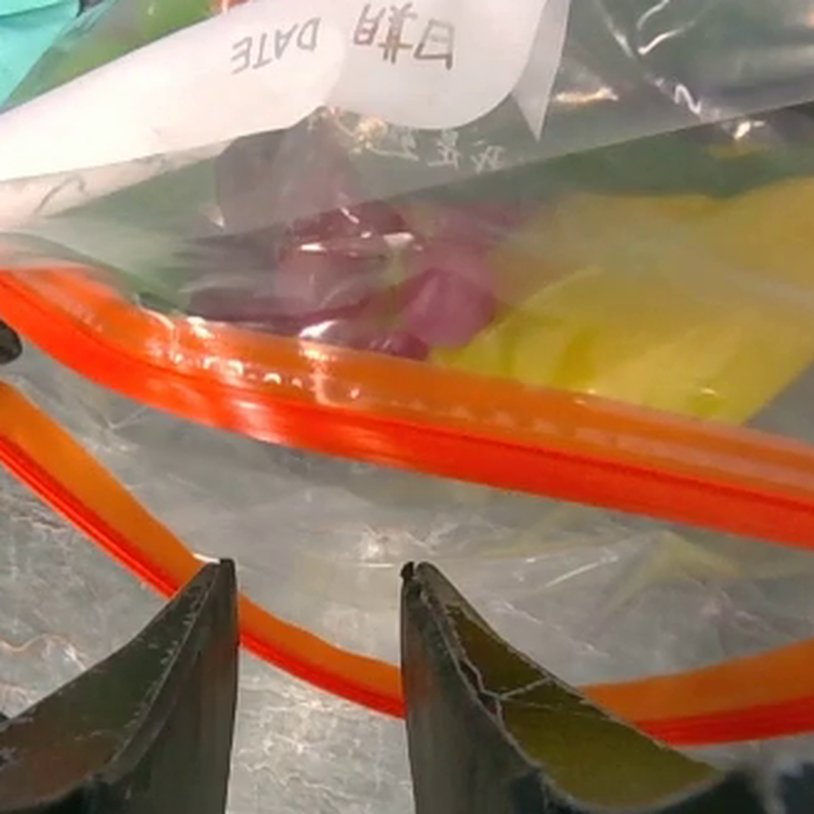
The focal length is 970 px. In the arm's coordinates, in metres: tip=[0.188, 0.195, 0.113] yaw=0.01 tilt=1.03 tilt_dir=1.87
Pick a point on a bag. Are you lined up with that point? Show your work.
Bag: pixel (337, 159)
Spot straight below the gripper: (497, 560)
Gap right in the picture: about 0.019 m (as if seen from straight overhead; perspective puts the point's pixel left of the landing spot)
Gap up in the picture: about 0.051 m
Picture right, in the arm's axes = (cos(yaw), sin(yaw)) = (cos(0.01), sin(0.01)) = (1.000, 0.010)
Picture up, in the arm's axes = (-sin(yaw), cos(yaw)) = (-0.010, 1.000)
Move = gap right * picture right + gap up * picture up = 0.019 * (1.000, 0.010) + 0.051 * (-0.010, 1.000) = (0.018, 0.051) m
Goal = tip + move = (0.188, 0.195) + (0.018, 0.051) = (0.206, 0.246) m
Length of the move = sqrt(0.018^2 + 0.051^2) = 0.054 m
Lined up (within 0.02 m)? 0.054 >= 0.02, so no
